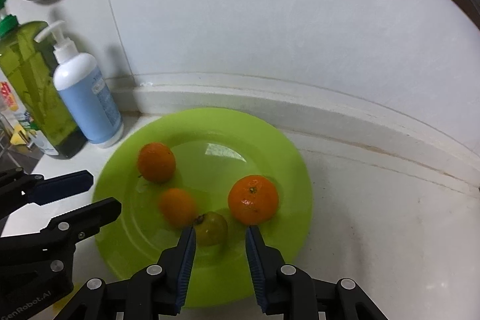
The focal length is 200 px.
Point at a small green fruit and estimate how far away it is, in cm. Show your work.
Location: (211, 227)
Edge pixels: (210, 211), (212, 246)
Apparent size = sqrt((212 - 210)^2 + (246 - 211)^2) = 35 px
Physical size: about 2.8 cm
Depth = focal length * physical size / apparent size = 200 * 2.8 / 35 = 16.0 cm
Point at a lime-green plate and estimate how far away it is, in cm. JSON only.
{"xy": [297, 180], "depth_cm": 18.5}
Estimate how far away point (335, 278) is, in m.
0.15
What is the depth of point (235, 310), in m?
0.14
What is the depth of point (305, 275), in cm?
7.0
